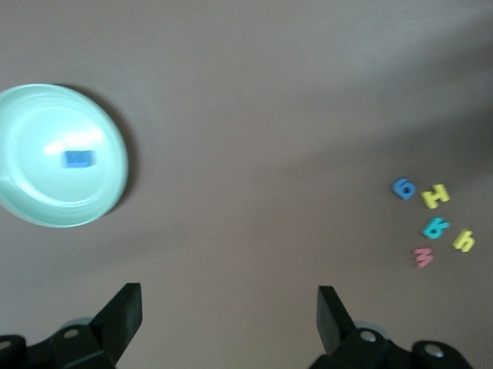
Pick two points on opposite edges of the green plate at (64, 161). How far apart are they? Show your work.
True size ≈ 19.9 cm
Edge pixels: (63, 87), (63, 227)
Size in the image = 227 - 87 = 140 px
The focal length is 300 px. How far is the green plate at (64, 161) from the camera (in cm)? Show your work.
Distance = focal length * true size / size in the image = 300 * 19.9 / 140 = 42.6 cm
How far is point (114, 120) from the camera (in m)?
0.421
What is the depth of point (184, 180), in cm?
44.8
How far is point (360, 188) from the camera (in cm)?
46.2
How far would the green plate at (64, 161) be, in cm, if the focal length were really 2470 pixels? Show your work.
Distance = focal length * true size / size in the image = 2470 * 19.9 / 140 = 351.1 cm
